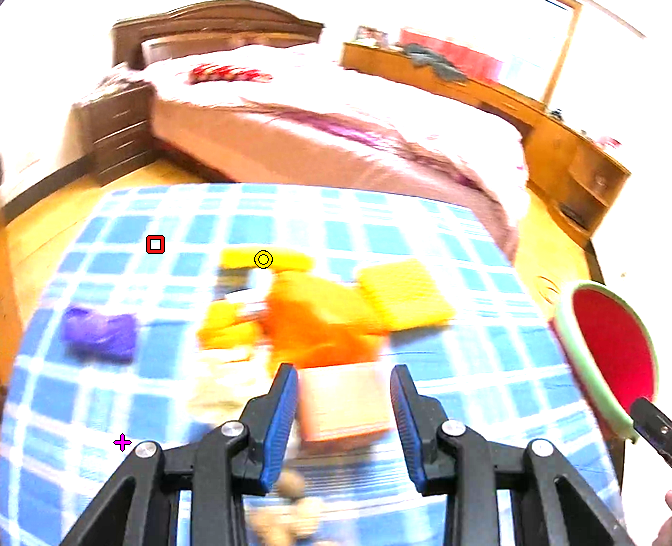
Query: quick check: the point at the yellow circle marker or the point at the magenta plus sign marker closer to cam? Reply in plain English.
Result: Of the two, the point at the yellow circle marker and the point at the magenta plus sign marker, the one nearest the camera is the point at the magenta plus sign marker.
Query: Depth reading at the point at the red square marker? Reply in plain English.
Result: In camera coordinates, the point at the red square marker has a depth of 27.7 cm.
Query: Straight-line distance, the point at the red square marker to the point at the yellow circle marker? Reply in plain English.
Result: The point at the yellow circle marker lies at a distance from the point at the red square marker of about 14.2 cm.
